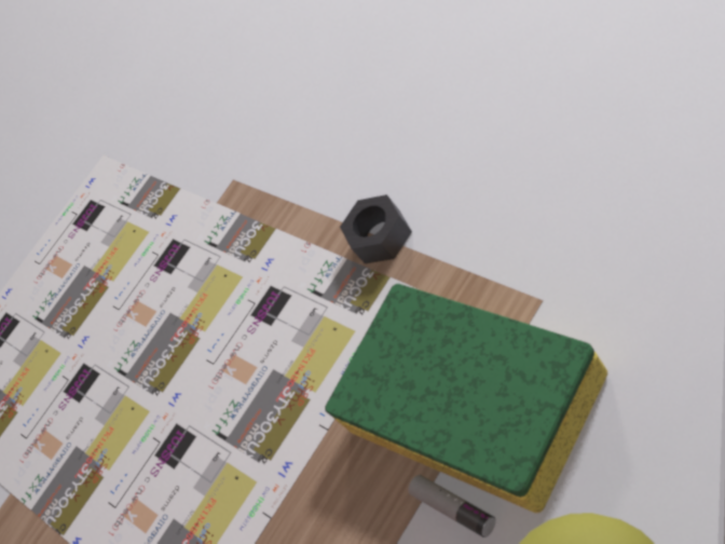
Please report the distance between the lens and the sponge @ (469, 393).

48 centimeters.

Estimate depth: the nut @ (370, 218).

59 centimeters.

Find the depth of the battery @ (452, 505).

47 centimeters.

Tell me which of the spot at pixel (5, 313) and the spot at pixel (532, 37) sits nearer to the lens.

The spot at pixel (532, 37).

Which is closer: the spot at pixel (59, 459), the spot at pixel (315, 499)?

The spot at pixel (315, 499).

If you measured straight from the nut @ (370, 218) to the battery @ (452, 505) with a ruler, what would you get?

18 centimeters.

The spot at pixel (81, 397) — depth?

63 centimeters.

